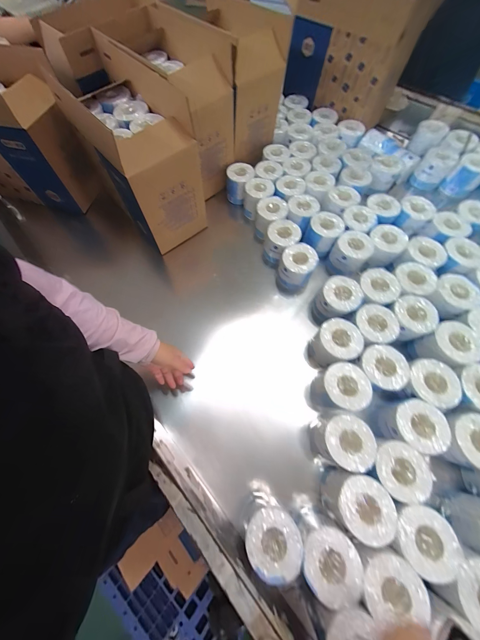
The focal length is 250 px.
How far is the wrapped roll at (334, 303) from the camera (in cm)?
69.6
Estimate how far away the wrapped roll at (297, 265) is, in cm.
74.1
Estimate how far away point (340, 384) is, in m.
0.546
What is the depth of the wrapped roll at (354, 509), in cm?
48.5
